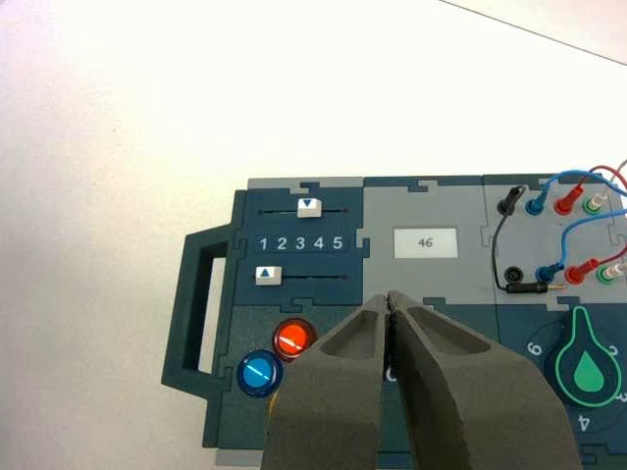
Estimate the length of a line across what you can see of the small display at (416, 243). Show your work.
True size: about 4.9 cm
Edge pixels: (393, 243), (456, 243)
Apparent size = 456 - 393 = 63 px
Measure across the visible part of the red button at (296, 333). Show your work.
True size: about 3.1 cm
Edge pixels: (276, 354), (308, 322)
Apparent size = sqrt((308 - 276)^2 + (354 - 322)^2) = 45 px
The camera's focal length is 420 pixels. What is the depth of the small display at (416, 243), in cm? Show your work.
Distance from the camera = focal length * true size / apparent size = 420 * 4.9 / 63 = 32.7 cm
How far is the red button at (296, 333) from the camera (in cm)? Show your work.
Distance from the camera = focal length * true size / apparent size = 420 * 3.1 / 45 = 28.9 cm
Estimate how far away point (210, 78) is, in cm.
51.3
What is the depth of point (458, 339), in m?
0.097
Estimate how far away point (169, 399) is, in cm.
38.0
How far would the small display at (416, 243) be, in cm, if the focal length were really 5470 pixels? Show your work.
Distance from the camera = focal length * true size / apparent size = 5470 * 4.9 / 63 = 425.4 cm
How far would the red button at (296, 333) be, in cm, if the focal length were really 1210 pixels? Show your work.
Distance from the camera = focal length * true size / apparent size = 1210 * 3.1 / 45 = 83.4 cm
